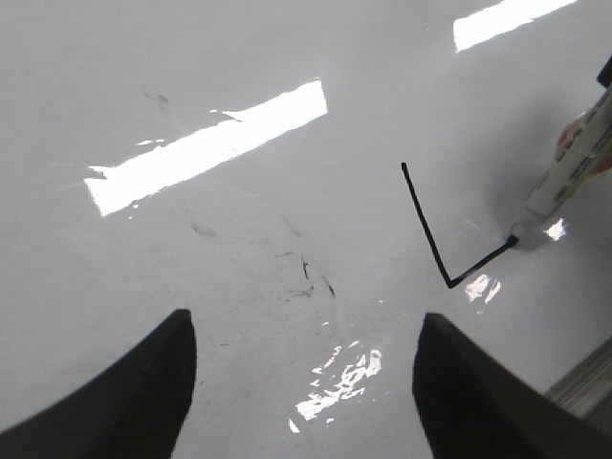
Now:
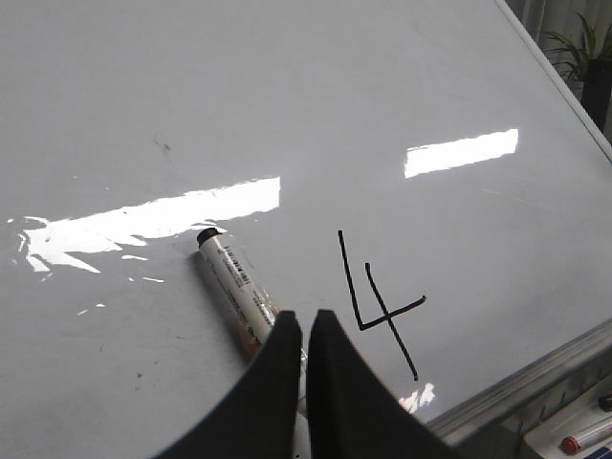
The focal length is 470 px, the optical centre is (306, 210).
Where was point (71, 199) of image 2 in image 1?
[55, 193]
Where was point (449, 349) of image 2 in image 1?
[567, 290]
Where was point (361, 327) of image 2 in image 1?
[450, 284]
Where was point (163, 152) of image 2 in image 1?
[160, 106]
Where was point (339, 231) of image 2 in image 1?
[403, 164]
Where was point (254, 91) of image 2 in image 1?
out of view
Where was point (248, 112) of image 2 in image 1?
[258, 26]
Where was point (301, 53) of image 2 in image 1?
out of view
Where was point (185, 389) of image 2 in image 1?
[243, 407]
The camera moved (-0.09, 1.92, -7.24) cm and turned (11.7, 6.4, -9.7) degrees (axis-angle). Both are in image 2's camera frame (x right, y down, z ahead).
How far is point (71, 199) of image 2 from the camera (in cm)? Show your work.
Same point in image 1: (55, 193)
Lens distortion: small
Without the rotation = (55, 193) rotated by (-11.7, -6.4, 9.7) degrees = (-20, 241)
Parallax in x = -20 - 71 = -91 px
Pixels from centre = -20 - 306 = -326 px
Depth = (focal length * move right - pixels from centre * move ahead) / parallax = (470 * (-0.09) - (-326) * (-7.24)) / (-91) = (-42.3 - 2360.24) / (-91) = -2402.54 / (-91) = 26.4 cm
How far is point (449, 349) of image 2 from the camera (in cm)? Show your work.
Same point in image 1: (567, 290)
Lens distortion: small
Without the rotation = (567, 290) rotated by (-11.7, -6.4, 9.7) degrees = (491, 426)
Parallax in y = 426 - 349 = 77 px
Pixels from centre = 426 - 210 = 216 px
Depth = (focal length * move down - pixels from centre * move ahead) / parallax = (470 * 1.92 - 216 * (-7.24)) / 77 = (902.4 - (-1563.84)) / 77 = 2466.24 / 77 = 32.0 cm
